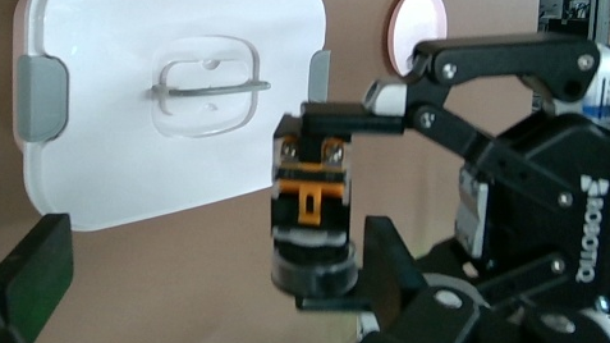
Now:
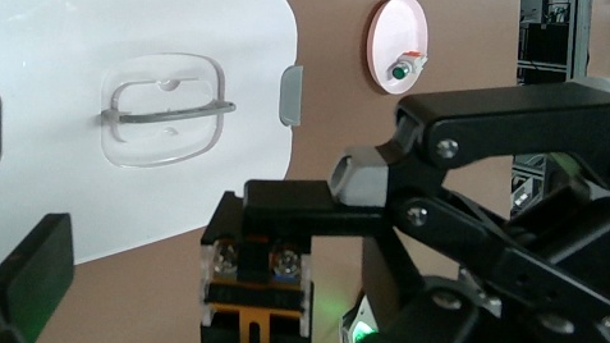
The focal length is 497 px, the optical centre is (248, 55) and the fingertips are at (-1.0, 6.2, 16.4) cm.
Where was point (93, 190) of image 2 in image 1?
[145, 156]
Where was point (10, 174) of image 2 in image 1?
[76, 138]
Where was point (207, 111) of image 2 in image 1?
[245, 88]
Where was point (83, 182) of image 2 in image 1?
[136, 149]
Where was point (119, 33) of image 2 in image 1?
[168, 16]
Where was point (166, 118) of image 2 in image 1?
[209, 93]
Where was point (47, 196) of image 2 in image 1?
[106, 159]
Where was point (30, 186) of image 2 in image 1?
[92, 149]
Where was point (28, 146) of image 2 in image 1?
[91, 114]
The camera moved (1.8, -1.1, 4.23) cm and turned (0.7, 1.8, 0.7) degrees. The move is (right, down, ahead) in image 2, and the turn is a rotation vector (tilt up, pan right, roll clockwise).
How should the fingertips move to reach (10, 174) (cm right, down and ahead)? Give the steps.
Same point in image 1: (76, 138)
Lens distortion: small
Without the rotation = (76, 138) rotated by (-0.7, -1.8, -0.7) degrees = (59, 147)
Disparity in x = 59 - 10 = 49 px
Pixels from centre = 59 - 248 = -189 px
Depth = (focal length * move right - pixels from centre * move ahead) / disparity = (497 * 1.8 - (-189) * 4.23) / 49 = (894.6 - (-799.47)) / 49 = 1694.07 / 49 = 34.6 cm
Right of the camera ≈ -16.6 cm
Down from the camera ≈ 8.4 cm
Offset = (right, down, depth) - fingertips = (-16.6, 8.4, 34.6) - (-1.0, 6.2, 16.4) = (-15.6, 2.2, 18.2) cm
Would the fingertips close on that exact spot? no
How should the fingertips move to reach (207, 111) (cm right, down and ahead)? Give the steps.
Same point in image 1: (245, 88)
Lens distortion: small
Without the rotation = (245, 88) rotated by (-0.7, -1.8, -0.7) degrees = (230, 94)
Disparity in x = 230 - 207 = 23 px
Pixels from centre = 230 - 248 = -18 px
Depth = (focal length * move right - pixels from centre * move ahead) / disparity = (497 * 1.8 - (-18) * 4.23) / 23 = (894.6 - (-76.14)) / 23 = 970.74 / 23 = 42.2 cm
Right of the camera = (x - centre x) * depth / focal length = (207 - 248) * 42.2 / 497 = -3.5 cm
Down from the camera = (y - centre y) * depth / focal length = (111 - 55) * 42.2 / 497 = 4.8 cm
Offset = (right, down, depth) - fingertips = (-3.5, 4.8, 42.2) - (-1.0, 6.2, 16.4) = (-2.5, -1.4, 25.8) cm
Would the fingertips close on that exact spot? no
